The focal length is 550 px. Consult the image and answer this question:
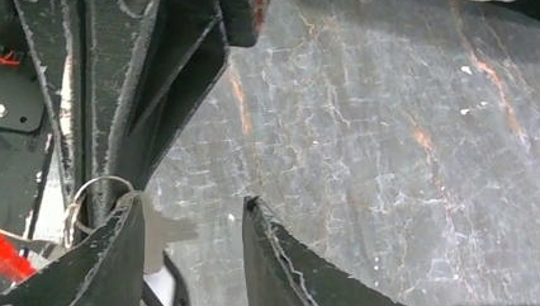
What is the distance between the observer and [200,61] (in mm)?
183

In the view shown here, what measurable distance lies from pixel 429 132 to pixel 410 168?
0.043m

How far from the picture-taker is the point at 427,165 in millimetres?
530

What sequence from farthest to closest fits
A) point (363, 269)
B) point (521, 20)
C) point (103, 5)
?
1. point (521, 20)
2. point (363, 269)
3. point (103, 5)

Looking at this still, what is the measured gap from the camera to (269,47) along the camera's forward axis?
53.5 cm

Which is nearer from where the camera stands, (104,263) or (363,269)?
(104,263)

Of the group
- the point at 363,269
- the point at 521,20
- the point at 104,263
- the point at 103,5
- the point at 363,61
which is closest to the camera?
the point at 104,263

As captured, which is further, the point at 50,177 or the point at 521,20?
the point at 521,20

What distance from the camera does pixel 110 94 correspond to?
5.37 inches

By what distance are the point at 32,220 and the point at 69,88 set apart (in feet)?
1.098

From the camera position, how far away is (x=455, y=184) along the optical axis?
530 millimetres

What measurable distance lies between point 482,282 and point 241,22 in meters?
0.412

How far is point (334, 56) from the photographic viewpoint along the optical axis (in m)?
0.548

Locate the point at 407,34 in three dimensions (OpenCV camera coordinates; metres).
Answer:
(0.137, -0.120, 0.575)

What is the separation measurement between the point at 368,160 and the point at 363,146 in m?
0.014

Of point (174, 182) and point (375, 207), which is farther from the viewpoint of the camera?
point (375, 207)

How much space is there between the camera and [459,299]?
1.620ft

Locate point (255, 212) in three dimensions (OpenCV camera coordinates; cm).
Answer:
(-0.4, 1.4, 13.1)

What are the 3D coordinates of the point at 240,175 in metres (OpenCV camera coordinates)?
(-0.028, 0.020, 0.485)

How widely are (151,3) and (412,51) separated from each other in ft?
1.571

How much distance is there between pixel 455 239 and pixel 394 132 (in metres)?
0.109

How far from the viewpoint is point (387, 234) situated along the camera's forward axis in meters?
0.498

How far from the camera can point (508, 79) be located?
58.4 cm
